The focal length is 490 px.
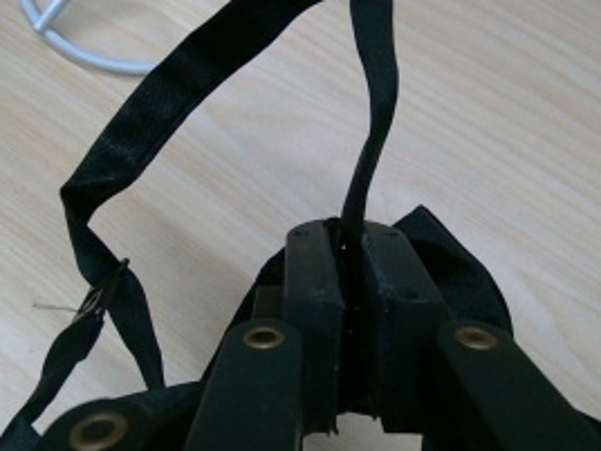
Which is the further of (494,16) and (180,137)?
(494,16)

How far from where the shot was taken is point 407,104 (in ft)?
0.758

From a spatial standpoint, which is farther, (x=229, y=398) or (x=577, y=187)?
(x=577, y=187)

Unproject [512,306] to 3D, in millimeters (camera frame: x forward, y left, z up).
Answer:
(205, -89, -34)

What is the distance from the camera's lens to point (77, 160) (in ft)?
0.706

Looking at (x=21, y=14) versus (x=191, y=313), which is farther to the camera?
(x=21, y=14)

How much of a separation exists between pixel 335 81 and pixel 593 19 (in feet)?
0.461

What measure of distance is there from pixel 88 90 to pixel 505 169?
0.642 ft

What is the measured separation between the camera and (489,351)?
0.219 feet

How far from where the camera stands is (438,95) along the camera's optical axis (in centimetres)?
23.3

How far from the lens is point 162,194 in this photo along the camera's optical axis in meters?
0.212

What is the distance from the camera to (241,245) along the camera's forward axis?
207 millimetres

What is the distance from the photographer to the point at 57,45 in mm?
228

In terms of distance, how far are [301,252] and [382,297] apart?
23 mm

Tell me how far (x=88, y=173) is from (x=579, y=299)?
199 mm

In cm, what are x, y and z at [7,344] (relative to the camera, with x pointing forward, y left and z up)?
(19.1, 11.6, -4.7)

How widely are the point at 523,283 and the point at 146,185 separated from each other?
168 millimetres

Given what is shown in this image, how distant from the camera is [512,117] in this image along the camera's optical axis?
0.231 m

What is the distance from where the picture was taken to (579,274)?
0.689 feet

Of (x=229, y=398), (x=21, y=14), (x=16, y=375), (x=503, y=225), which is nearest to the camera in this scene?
(x=229, y=398)

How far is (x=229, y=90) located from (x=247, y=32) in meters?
0.137

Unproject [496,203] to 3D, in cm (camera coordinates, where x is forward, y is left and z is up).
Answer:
(21.8, -8.8, 1.0)

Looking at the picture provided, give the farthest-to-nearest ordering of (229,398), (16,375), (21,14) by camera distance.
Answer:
(21,14), (16,375), (229,398)
